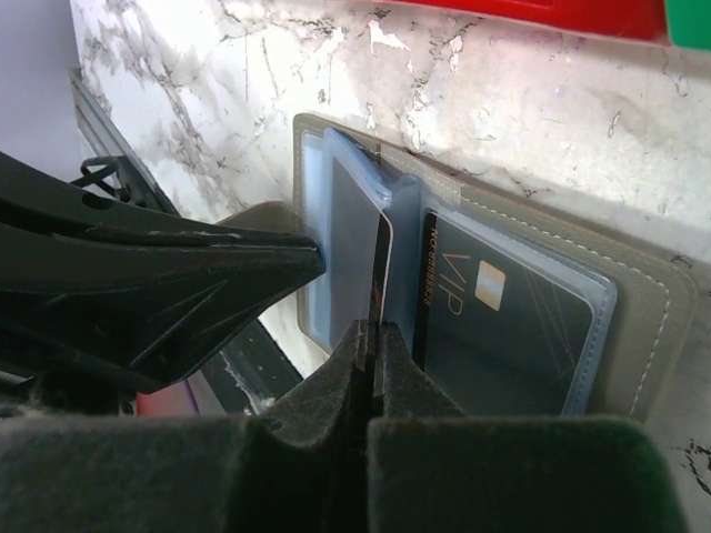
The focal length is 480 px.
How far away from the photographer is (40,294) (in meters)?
0.154

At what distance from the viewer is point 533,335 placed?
0.119 metres

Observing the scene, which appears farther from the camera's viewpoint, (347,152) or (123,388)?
(123,388)

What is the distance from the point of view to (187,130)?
315mm

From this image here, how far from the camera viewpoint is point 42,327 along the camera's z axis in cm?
15.4

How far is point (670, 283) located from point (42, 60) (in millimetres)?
664

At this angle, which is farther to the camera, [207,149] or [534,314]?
[207,149]

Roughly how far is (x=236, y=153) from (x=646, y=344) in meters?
0.220

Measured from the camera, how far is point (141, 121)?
395mm

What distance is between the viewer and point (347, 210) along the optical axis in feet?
0.550

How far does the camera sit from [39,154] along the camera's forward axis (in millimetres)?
619

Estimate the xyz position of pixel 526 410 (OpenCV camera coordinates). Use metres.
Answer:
(0.047, 0.040, 0.129)

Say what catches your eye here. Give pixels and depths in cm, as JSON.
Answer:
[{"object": "black card", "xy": [382, 249], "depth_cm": 14.9}]

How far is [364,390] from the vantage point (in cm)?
9.2

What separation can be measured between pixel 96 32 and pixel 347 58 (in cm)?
38.9

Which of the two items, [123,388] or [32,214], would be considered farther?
[123,388]

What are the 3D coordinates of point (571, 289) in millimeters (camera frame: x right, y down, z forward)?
(50, 5, 108)

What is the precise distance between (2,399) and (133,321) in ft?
0.140
